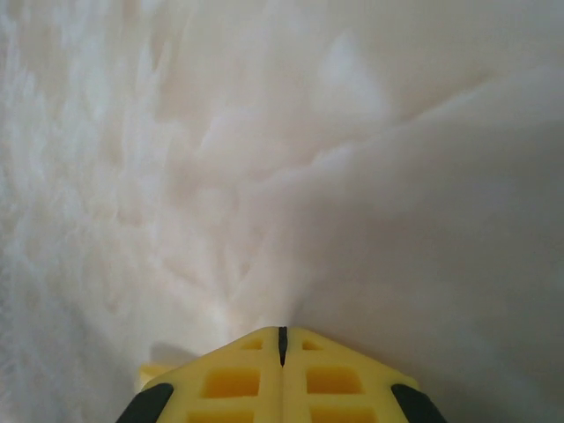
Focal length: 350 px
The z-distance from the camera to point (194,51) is 4 in.
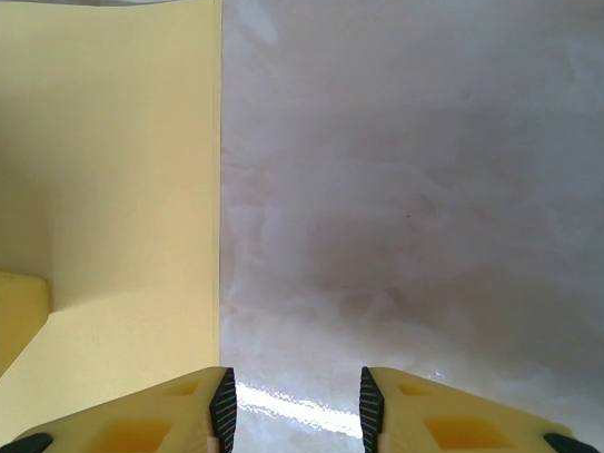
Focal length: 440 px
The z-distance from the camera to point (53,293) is 6 in.
